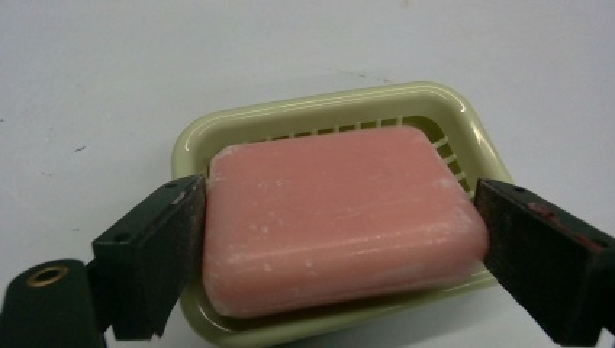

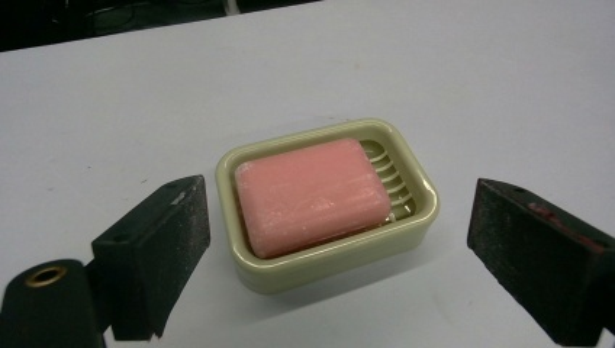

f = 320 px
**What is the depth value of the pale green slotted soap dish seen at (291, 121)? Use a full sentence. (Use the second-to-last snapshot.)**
The pale green slotted soap dish seen at (291, 121) sits 12.8 cm from the camera.

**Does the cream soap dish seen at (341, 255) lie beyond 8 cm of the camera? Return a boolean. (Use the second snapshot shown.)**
True

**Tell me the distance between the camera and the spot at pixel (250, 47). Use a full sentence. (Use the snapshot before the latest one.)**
From the lens, the spot at pixel (250, 47) is about 18.3 cm away.

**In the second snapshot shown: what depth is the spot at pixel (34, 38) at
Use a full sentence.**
The spot at pixel (34, 38) appears at a camera distance of 112.8 cm.

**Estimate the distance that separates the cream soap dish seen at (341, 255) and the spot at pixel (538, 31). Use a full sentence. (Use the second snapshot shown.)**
Measured point to point, the cream soap dish seen at (341, 255) and the spot at pixel (538, 31) are 35.2 cm apart.

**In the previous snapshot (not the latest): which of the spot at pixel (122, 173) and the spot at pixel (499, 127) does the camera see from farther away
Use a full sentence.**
Between the spot at pixel (122, 173) and the spot at pixel (499, 127), the more distant from the lens is the spot at pixel (499, 127).

